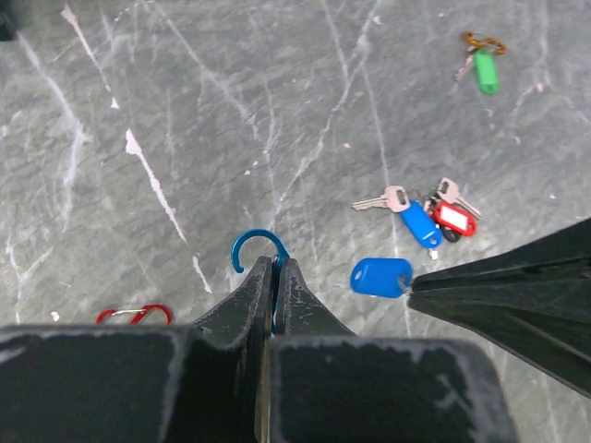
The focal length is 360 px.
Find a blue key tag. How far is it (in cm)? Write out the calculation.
Position in the image: (417, 221)
Opposite edges: (408, 208), (437, 246)
Size in the image = sqrt((437 - 408)^2 + (246 - 208)^2) = 48 px
Actual size: about 4.3 cm
Depth = focal length * actual size / size in the image = 360 * 4.3 / 48 = 32.2 cm
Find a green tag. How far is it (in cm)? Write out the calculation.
Position in the image: (485, 68)
Opposite edges: (482, 50), (490, 94)
Size in the image = sqrt((490 - 482)^2 + (94 - 50)^2) = 45 px
Actual size: about 4.7 cm
Depth = focal length * actual size / size in the image = 360 * 4.7 / 45 = 37.6 cm
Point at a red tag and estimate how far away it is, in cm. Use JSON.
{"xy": [448, 214], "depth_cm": 32.5}
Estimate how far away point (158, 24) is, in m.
0.305
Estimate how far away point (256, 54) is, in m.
0.320
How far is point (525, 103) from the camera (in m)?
0.380
